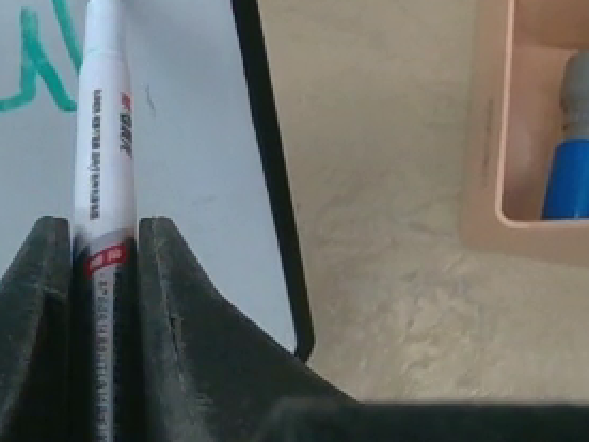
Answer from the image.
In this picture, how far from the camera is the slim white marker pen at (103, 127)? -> 158 millimetres
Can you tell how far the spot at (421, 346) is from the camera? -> 341 millimetres
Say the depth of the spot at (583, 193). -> 333 millimetres
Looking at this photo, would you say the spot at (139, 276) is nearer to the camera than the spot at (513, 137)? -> Yes
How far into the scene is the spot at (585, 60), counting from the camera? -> 339 millimetres
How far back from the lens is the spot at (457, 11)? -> 370 millimetres
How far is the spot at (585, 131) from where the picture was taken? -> 337 millimetres
